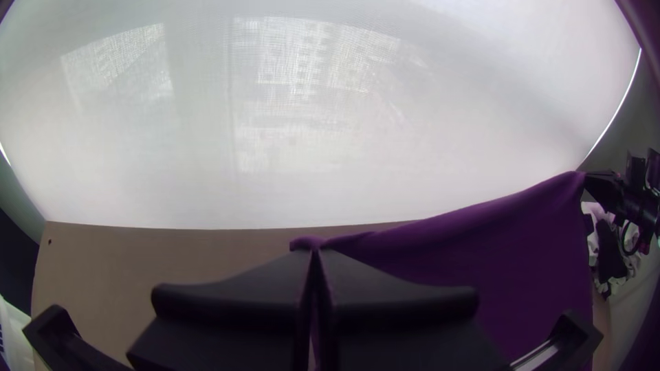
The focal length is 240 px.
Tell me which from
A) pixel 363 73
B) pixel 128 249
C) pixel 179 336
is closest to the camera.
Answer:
pixel 179 336

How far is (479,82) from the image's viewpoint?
0.32 m

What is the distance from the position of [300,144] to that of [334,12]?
0.20m

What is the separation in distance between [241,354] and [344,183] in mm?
350

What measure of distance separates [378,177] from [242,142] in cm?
21.9

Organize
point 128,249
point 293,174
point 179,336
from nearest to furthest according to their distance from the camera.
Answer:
1. point 179,336
2. point 128,249
3. point 293,174

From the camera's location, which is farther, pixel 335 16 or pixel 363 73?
pixel 363 73

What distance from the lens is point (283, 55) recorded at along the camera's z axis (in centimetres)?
26.5

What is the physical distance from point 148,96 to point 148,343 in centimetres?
33.3

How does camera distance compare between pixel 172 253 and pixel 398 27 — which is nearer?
pixel 172 253

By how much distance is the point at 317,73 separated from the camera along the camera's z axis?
288 mm

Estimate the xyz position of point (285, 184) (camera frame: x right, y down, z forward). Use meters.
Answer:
(-0.043, -0.009, 0.366)

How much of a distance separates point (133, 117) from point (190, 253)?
23.7cm

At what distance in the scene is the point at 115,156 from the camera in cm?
28.4

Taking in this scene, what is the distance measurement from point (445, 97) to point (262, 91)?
294mm

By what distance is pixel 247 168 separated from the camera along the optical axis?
0.34 meters

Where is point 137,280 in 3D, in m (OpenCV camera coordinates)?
(-0.153, 0.079, 0.153)

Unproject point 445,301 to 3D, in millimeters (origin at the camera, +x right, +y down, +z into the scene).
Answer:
(26, 22, 37)

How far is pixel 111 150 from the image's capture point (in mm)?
276

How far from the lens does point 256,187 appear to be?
0.36m

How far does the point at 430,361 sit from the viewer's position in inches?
1.18

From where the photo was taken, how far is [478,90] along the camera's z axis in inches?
13.03

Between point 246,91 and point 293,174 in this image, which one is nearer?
point 246,91
